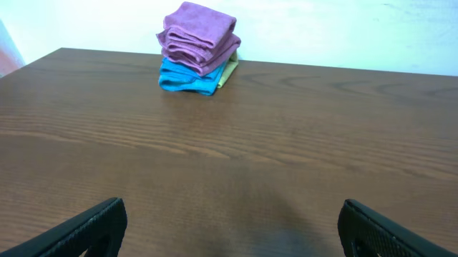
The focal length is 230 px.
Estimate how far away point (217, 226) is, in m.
0.250
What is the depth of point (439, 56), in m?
0.557
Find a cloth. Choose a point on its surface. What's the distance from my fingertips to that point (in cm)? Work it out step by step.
Where the fingertips would meet: pixel (228, 210), depth ≈ 9.5 cm
Cloth: pixel (179, 78), depth ≈ 45.3 cm
Forward = object depth - fingertip depth = 45.3 - 9.5 = 35.8 cm
Right of the fingertips ≈ -10.0 cm
Down from the fingertips ≈ -13.1 cm
Total distance = √(forward² + right² + down²) = √(35.8² + (-10.0)² + (-13.1)²) = 39.4 cm
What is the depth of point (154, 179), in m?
0.297
